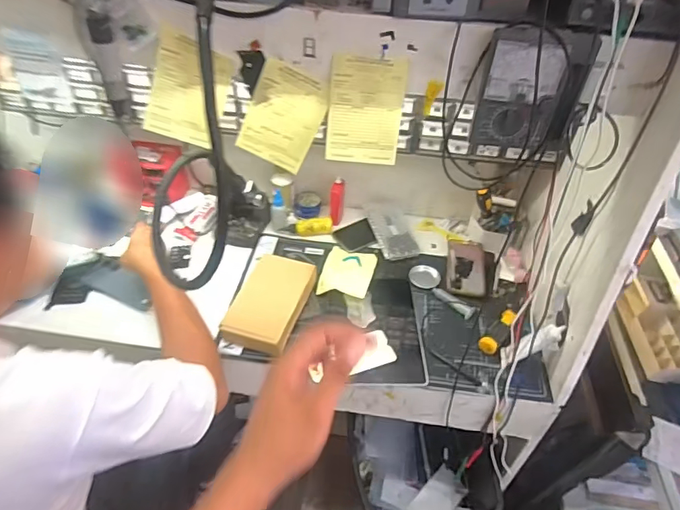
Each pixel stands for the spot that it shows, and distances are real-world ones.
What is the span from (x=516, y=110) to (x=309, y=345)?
0.436 metres

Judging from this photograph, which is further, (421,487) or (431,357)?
(421,487)

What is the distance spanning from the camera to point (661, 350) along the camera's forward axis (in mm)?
1034

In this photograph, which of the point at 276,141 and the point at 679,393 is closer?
the point at 276,141

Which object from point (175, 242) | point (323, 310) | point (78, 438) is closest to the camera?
point (78, 438)

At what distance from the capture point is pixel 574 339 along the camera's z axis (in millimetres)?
753

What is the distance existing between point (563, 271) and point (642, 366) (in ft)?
1.552

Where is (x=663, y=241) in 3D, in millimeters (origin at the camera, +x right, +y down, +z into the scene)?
(690, -29, 992)

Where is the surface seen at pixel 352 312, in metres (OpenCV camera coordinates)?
(0.023, 0.109, 0.891)

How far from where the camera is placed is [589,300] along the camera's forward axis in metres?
0.721

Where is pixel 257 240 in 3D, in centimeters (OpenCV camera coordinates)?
(-18.6, -3.2, 104.6)

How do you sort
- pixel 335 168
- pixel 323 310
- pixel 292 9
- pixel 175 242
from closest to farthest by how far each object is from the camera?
pixel 292 9
pixel 323 310
pixel 175 242
pixel 335 168

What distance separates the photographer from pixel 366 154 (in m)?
0.702

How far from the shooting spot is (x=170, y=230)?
1.016 m

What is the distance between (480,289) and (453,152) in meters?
0.281

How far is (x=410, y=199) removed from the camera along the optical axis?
1.148 m

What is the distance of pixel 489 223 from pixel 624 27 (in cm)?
54.6

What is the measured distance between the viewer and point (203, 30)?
0.536 m

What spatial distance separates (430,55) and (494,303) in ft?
1.679

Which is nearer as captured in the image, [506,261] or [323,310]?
[323,310]

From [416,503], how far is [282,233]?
2.244 ft

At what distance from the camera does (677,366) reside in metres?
1.005

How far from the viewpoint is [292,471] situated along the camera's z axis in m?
0.364
